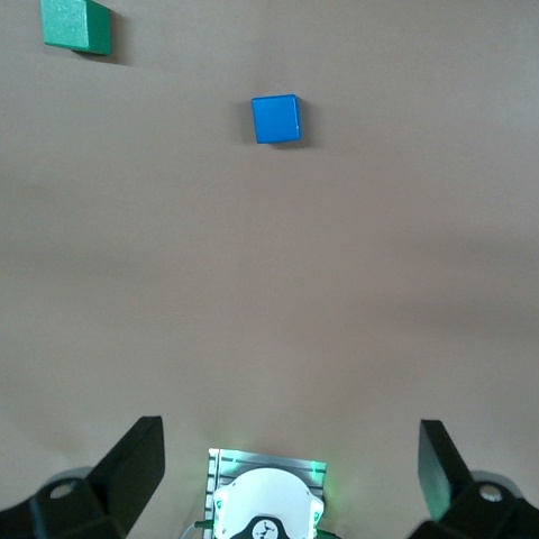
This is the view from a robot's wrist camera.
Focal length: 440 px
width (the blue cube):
5.3 cm.
